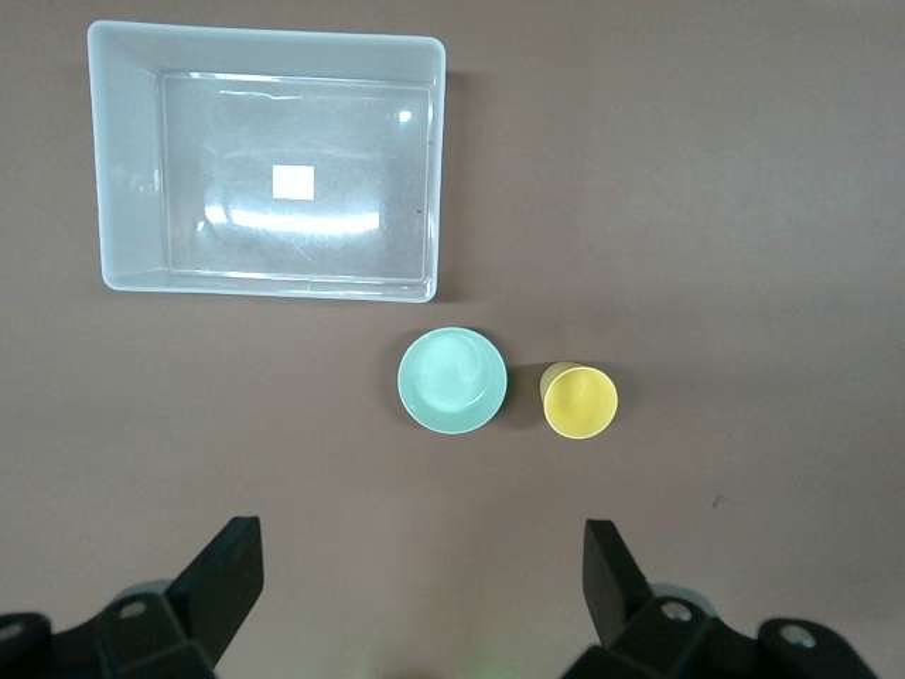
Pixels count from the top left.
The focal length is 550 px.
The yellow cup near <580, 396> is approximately 3.1 inches in width.
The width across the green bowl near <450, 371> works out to 4.9 inches.
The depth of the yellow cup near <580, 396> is 23.5 inches.
